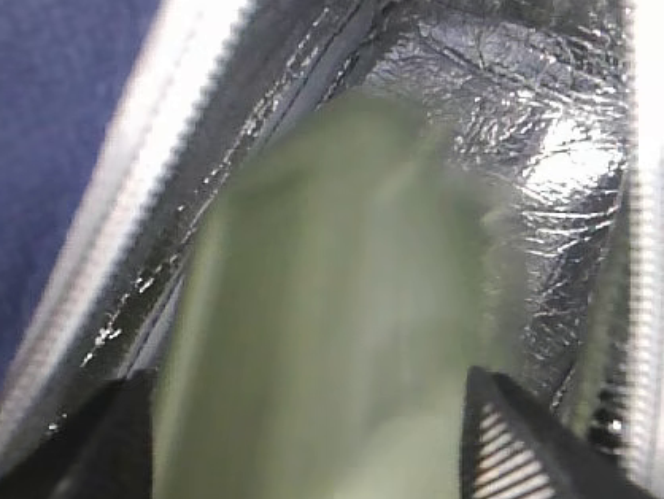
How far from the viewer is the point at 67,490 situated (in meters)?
0.082

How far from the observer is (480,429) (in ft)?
0.331

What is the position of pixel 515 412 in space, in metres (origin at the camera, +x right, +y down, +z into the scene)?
(0.024, 0.021, 0.101)

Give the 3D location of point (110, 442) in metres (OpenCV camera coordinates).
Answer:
(-0.026, 0.023, 0.092)

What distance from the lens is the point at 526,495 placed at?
8.6cm

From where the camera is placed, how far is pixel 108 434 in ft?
0.307

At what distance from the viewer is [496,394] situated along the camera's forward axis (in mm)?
106

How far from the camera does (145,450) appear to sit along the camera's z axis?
4.01 inches

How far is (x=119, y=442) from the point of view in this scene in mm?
94

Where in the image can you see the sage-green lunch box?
[324, 433]

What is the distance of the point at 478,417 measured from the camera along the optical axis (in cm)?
10.3
